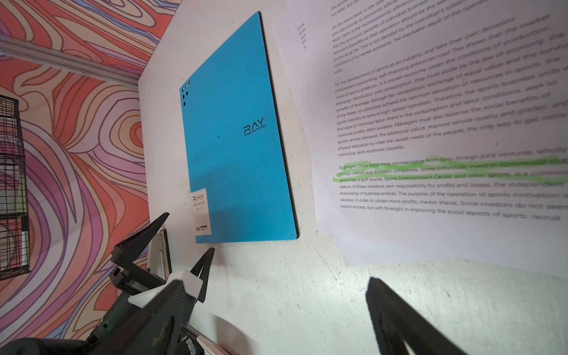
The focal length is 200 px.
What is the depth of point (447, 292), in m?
0.158
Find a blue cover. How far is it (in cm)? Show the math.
Position in the image: (233, 145)
Edge pixels: (215, 52), (247, 241)
Span in the image = √((247 - 215)² + (241 - 52)²) = 192 px
Real span ≈ 32.0 cm
Depth = focal length × real span / span in the image = 200 × 32.0 / 192 = 33.3 cm
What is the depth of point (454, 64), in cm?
15.2
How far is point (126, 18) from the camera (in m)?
0.523
